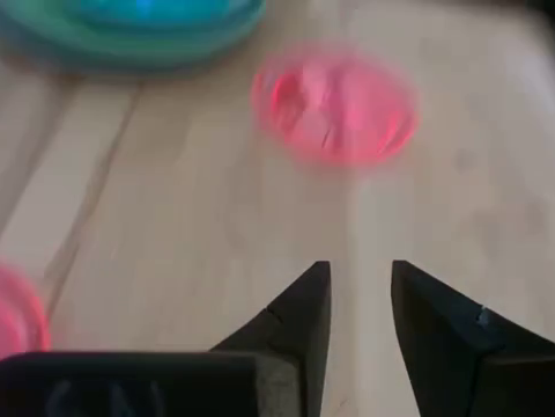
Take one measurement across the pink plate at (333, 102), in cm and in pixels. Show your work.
Real span ≈ 16.1 cm
Edges: (252, 92), (414, 119)
Apparent span = sqrt((414 - 252)^2 + (119 - 92)^2) = 164 px
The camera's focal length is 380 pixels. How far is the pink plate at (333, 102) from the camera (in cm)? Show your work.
Distance = focal length * real span / apparent span = 380 * 16.1 / 164 = 37.3 cm
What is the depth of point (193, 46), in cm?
32.6
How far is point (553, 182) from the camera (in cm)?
37.0
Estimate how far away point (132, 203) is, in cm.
27.0
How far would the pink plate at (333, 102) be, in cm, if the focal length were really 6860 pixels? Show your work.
Distance = focal length * real span / apparent span = 6860 * 16.1 / 164 = 673.5 cm
